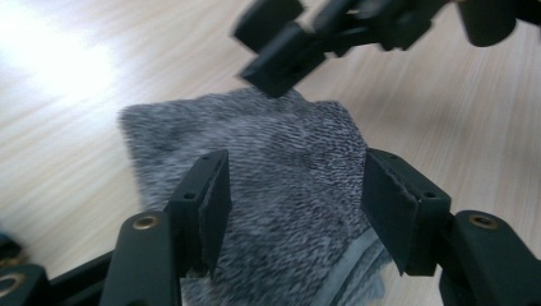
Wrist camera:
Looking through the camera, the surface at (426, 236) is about 6.8 centimetres away.
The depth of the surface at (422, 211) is 6.6 centimetres.
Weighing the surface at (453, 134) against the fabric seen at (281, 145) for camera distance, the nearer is the fabric seen at (281, 145).
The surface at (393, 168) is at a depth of 8.2 centimetres.
